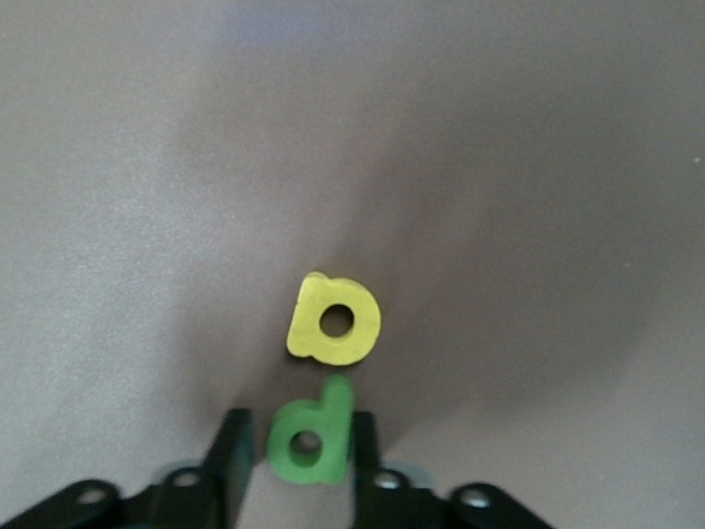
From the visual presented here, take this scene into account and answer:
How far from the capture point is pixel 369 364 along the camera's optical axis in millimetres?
156

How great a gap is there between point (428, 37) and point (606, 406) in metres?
0.126

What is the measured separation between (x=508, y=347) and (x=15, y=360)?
0.148m

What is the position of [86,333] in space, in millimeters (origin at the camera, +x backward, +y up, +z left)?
(-148, -20, 78)

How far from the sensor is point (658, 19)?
144mm

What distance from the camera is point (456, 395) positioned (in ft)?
0.523

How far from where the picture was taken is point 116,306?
0.147m

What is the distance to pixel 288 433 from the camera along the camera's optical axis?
0.149 m

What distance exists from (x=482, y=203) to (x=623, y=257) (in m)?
0.047

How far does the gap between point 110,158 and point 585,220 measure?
0.454ft

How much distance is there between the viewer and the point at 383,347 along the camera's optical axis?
0.155 m

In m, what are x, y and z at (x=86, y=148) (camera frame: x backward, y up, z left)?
(-0.139, 0.032, 0.074)

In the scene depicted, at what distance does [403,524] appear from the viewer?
10.1cm

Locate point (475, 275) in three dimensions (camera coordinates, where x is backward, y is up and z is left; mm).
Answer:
(-153, -3, -37)

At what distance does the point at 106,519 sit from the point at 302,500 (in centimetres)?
6.9

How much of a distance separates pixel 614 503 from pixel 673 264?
0.080 metres

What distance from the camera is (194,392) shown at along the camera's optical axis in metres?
0.153

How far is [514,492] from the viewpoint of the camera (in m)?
0.167
